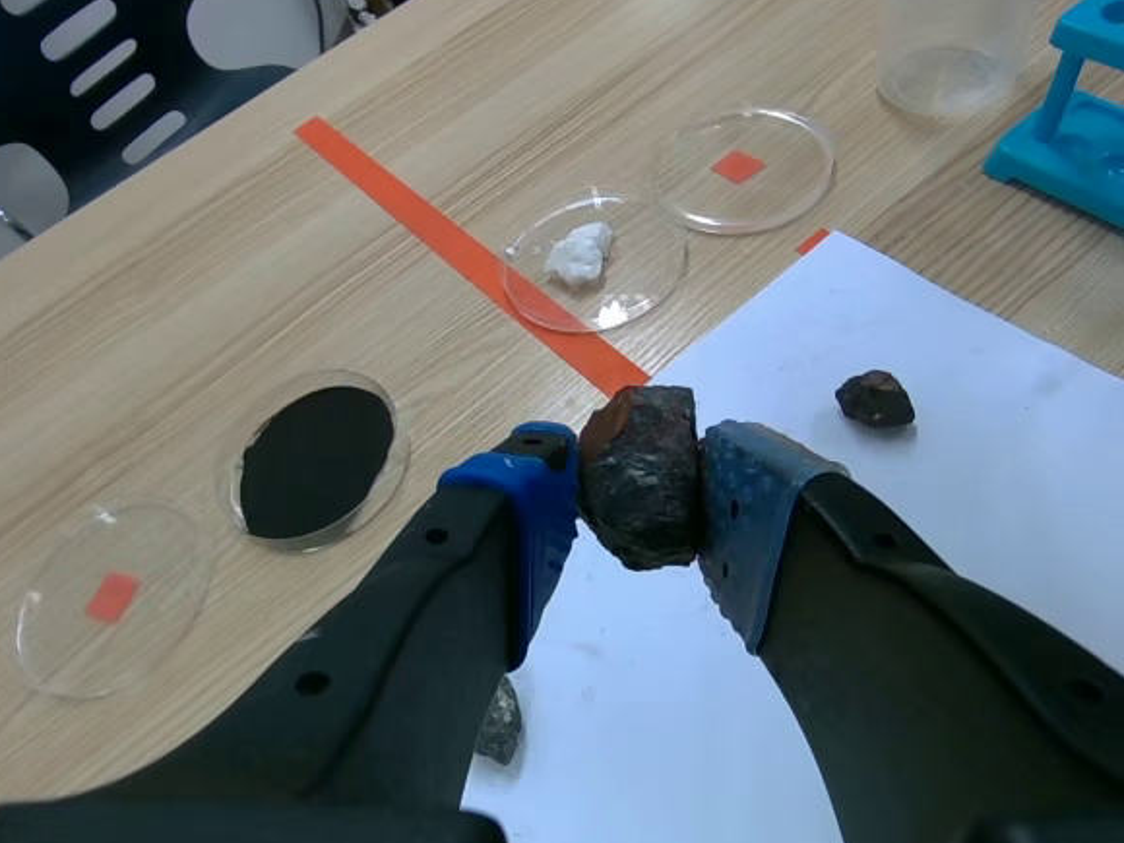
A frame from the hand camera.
length (the dark rock at x=636, y=444): 0.03m
the dark rock at x=636, y=444 span across: 0.02m
farther item, the white paper vs the dark rock at x=636, y=444: the white paper
lens-to-blue rack distance: 0.34m
